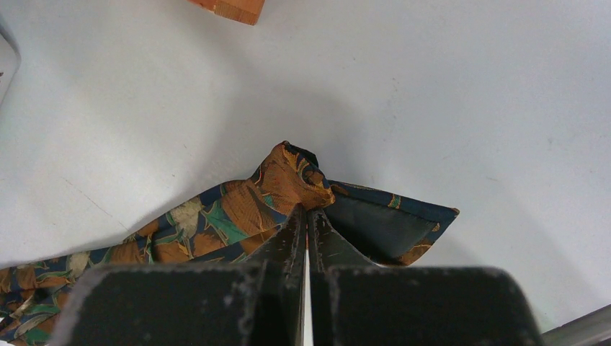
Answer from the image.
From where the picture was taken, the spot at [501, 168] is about 0.182m away.
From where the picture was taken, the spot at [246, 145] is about 0.233m away.
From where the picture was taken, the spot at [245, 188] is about 0.226m away.
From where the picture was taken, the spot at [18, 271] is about 0.371m away.
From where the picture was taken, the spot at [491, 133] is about 0.178m away.
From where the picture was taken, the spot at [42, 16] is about 0.263m away.
